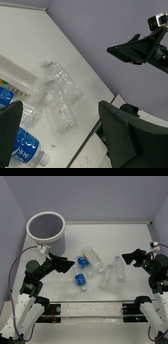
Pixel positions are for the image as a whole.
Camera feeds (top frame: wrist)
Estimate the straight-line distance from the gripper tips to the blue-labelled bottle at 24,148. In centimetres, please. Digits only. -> 22.7
